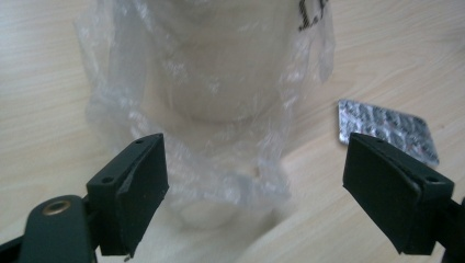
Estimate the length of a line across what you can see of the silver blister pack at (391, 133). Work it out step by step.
Actual size ≈ 8.4 cm
Opposite edges: (338, 119), (433, 144)
Size in the image = √((433 − 338)² + (144 − 119)²) = 98 px
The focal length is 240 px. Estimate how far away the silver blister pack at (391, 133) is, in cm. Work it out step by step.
Depth = focal length × actual size / size in the image = 240 × 8.4 / 98 = 20.6 cm
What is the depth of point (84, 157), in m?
0.180
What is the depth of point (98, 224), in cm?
6.3
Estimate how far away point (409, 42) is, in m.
0.336
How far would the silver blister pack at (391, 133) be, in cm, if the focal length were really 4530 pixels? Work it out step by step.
Depth = focal length × actual size / size in the image = 4530 × 8.4 / 98 = 388.3 cm
